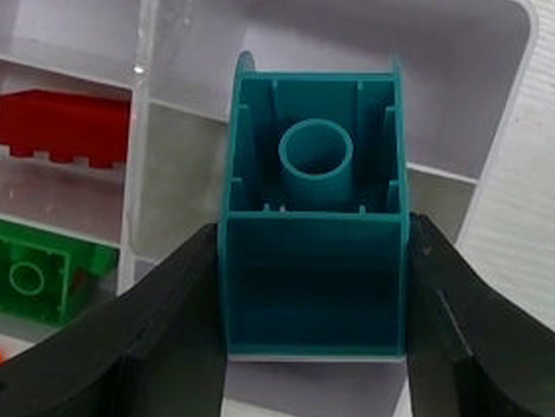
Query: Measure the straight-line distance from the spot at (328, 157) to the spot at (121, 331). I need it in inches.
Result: roughly 2.5 inches
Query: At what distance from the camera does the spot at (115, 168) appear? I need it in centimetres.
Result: roughly 32.8 centimetres
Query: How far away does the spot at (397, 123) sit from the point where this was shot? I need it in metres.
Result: roughly 0.142 metres
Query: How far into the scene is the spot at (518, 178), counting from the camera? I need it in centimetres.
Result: roughly 31.7 centimetres
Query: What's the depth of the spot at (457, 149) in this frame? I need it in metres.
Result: roughly 0.244 metres
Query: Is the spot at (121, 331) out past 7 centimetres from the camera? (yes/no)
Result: yes
